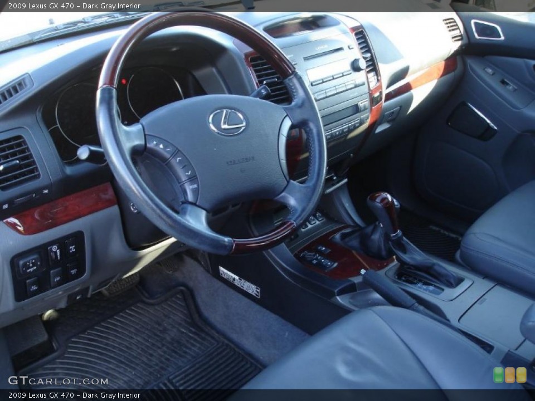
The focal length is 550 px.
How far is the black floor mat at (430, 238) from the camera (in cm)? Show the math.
Edges: (399, 218), (458, 247)
Physical size ~ 32.5 cm
Size in pixels = sqrt((458 - 399)**2 + (247 - 218)**2) = 66 px
Depth = focal length * physical size / size in pixels = 550 * 32.5 / 66 = 270.8 cm
